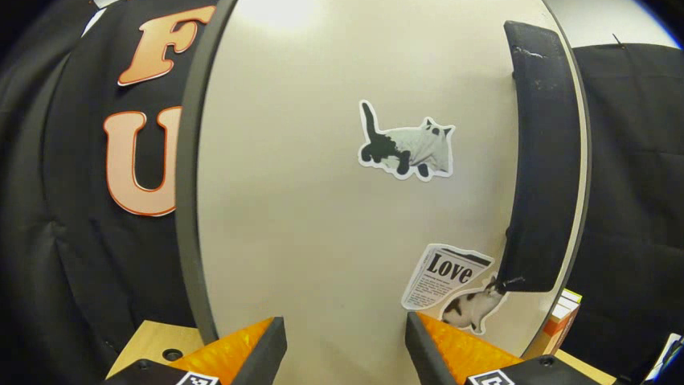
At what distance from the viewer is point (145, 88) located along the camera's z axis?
471 millimetres

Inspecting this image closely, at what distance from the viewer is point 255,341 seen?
10.4 centimetres

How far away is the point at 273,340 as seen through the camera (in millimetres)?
112

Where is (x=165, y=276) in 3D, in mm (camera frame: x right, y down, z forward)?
(-468, 246, 529)

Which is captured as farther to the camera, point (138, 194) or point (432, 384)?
point (138, 194)

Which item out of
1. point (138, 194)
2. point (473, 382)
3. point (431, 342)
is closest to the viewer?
point (473, 382)

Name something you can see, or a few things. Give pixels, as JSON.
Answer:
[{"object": "black door handle", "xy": [543, 160]}, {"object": "cat sticker", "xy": [407, 145]}]

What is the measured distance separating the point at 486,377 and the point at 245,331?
0.391 ft

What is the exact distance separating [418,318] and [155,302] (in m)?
0.739

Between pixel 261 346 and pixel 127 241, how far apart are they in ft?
2.168

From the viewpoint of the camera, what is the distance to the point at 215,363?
0.250 feet

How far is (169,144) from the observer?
0.517m

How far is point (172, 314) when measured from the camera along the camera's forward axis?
534mm

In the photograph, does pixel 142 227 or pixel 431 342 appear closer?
pixel 431 342

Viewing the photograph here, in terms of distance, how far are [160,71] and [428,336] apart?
0.779 m

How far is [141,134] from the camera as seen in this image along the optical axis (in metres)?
0.488

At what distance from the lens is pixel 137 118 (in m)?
0.476
